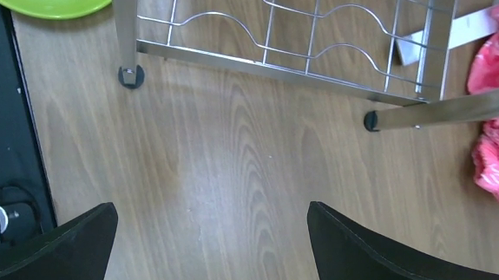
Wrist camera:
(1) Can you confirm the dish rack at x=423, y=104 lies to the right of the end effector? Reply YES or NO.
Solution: YES.
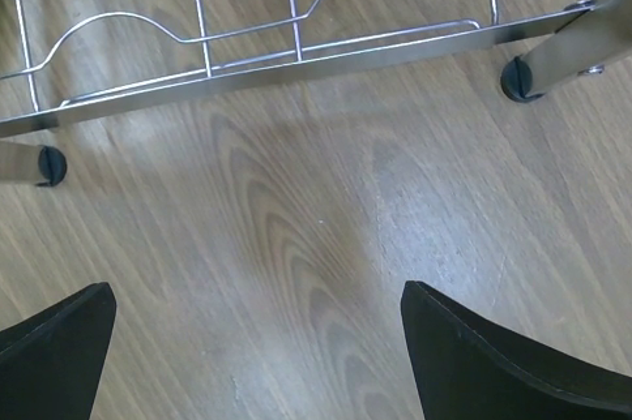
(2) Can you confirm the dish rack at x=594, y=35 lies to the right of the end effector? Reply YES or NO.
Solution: YES.
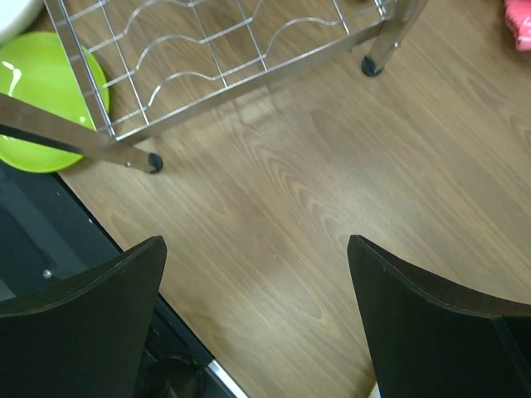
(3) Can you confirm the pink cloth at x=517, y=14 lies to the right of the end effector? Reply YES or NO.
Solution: YES.
